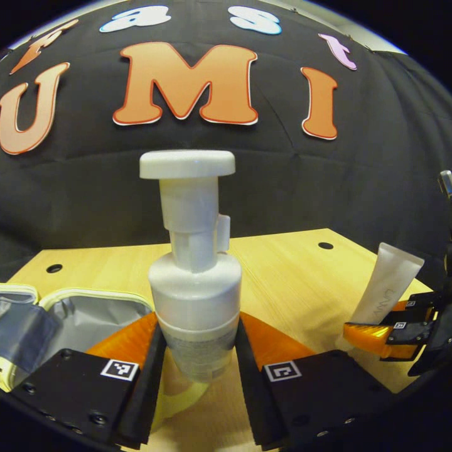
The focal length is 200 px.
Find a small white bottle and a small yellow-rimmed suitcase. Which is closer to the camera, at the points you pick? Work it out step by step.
Small white bottle: pixel (194, 275), depth ≈ 8.8 cm
Small yellow-rimmed suitcase: pixel (61, 319), depth ≈ 28.0 cm
Compare the depths: 8.8 < 28.0
Closer to the camera: small white bottle
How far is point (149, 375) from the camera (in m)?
0.06
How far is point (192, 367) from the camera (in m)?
0.11
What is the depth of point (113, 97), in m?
0.37
